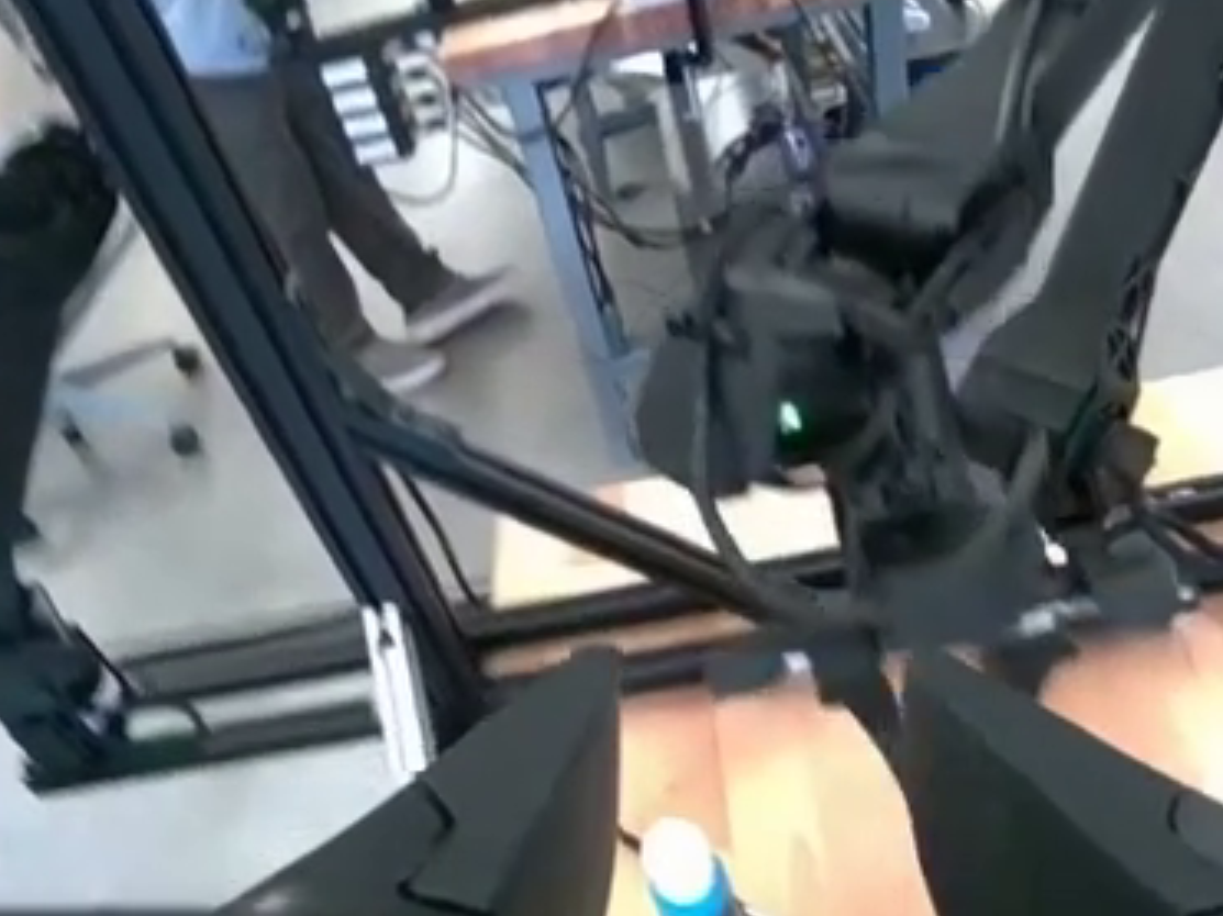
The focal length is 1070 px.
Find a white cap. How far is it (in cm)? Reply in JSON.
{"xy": [680, 861], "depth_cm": 44.5}
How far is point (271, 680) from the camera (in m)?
0.689
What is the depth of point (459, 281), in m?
2.624
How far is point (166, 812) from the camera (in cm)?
64.7
